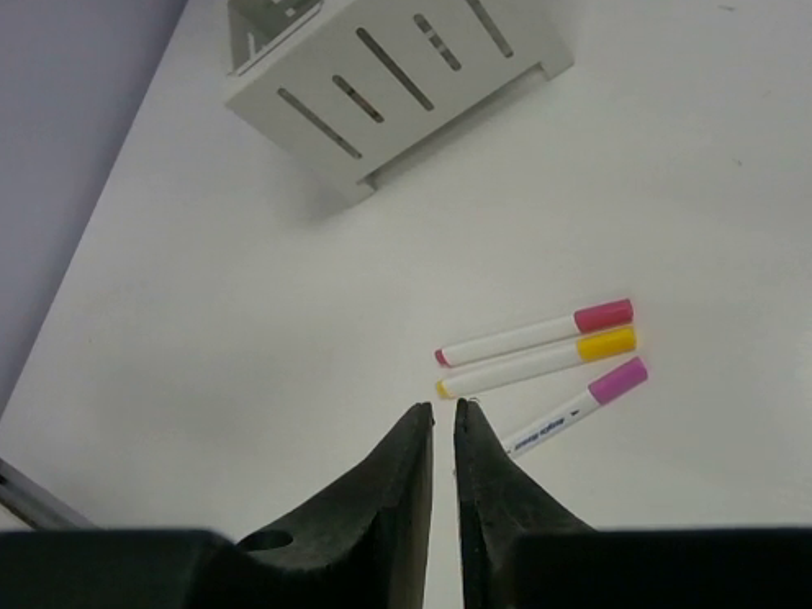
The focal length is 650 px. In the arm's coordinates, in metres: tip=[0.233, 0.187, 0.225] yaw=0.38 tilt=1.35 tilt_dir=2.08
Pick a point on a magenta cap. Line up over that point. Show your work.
Magenta cap: pixel (618, 382)
Where the gripper would land: (673, 528)
Gap right in the picture ~ -0.015 m
Gap up in the picture ~ 0.074 m
Picture right, in the arm's axes = (cos(yaw), sin(yaw)) = (cos(0.38), sin(0.38)) = (0.929, 0.371)
Picture up, in the arm's axes = (-sin(yaw), cos(yaw)) = (-0.371, 0.929)
Move = gap right * picture right + gap up * picture up = -0.015 * (0.929, 0.371) + 0.074 * (-0.371, 0.929) = (-0.041, 0.063) m
Target = tip + move = (0.233, 0.187) + (-0.041, 0.063) = (0.192, 0.250) m
Distance to move = sqrt((-0.041)**2 + 0.063**2) = 0.075 m
Lined up to begin with (within 0.02 m)? 0.075 >= 0.02, so no
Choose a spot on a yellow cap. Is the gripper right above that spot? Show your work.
Yellow cap: pixel (618, 341)
Where the gripper would land: (673, 528)
Gap right in the picture ~ -0.012 m
Gap up in the picture ~ 0.095 m
Picture right, in the arm's axes = (cos(yaw), sin(yaw)) = (cos(0.38), sin(0.38)) = (0.929, 0.371)
Picture up, in the arm's axes = (-sin(yaw), cos(yaw)) = (-0.371, 0.929)
Move = gap right * picture right + gap up * picture up = -0.012 * (0.929, 0.371) + 0.095 * (-0.371, 0.929) = (-0.046, 0.084) m
Target = tip + move = (0.233, 0.187) + (-0.046, 0.084) = (0.187, 0.271) m
Distance to move = sqrt((-0.046)**2 + 0.084**2) = 0.096 m
Lined up (within 0.02 m)? 0.096 >= 0.02, so no
